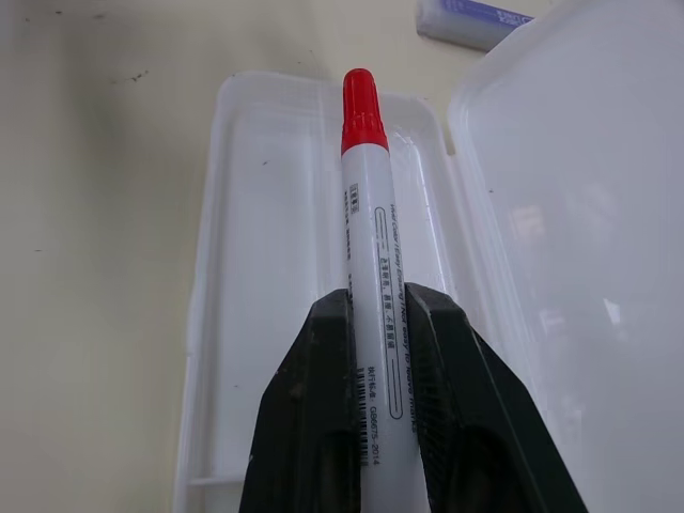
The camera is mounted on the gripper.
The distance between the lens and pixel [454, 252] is 16.1 cm.
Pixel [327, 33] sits 21.6 cm from the camera.
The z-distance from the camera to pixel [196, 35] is 18.4 cm.
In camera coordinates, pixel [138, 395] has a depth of 11.3 cm.
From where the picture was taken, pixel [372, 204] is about 10.0 cm away.
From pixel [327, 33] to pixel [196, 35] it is 6.8 cm.
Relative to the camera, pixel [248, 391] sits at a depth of 12.0 cm.
